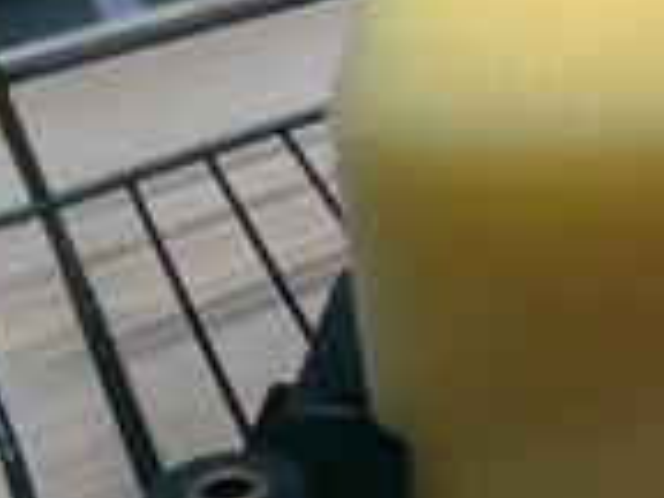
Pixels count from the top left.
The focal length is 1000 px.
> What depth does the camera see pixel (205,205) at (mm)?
269 millimeters from the camera.
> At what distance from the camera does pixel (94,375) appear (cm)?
Somewhere near 23.2 centimeters.
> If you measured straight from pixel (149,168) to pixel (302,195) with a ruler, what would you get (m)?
They're about 0.053 meters apart.
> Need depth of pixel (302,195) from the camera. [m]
About 0.268 meters.
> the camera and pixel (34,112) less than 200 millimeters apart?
no
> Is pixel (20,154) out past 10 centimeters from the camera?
yes
